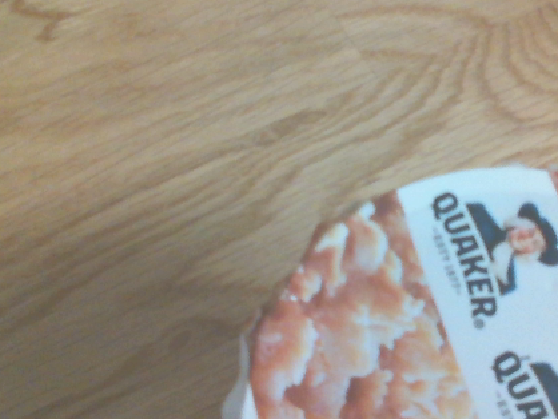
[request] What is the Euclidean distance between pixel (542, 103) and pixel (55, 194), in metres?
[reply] 0.155 m
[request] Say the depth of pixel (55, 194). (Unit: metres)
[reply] 0.234 m
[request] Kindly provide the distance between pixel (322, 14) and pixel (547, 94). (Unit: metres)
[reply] 0.080 m
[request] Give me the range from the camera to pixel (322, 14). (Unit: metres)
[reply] 0.270 m
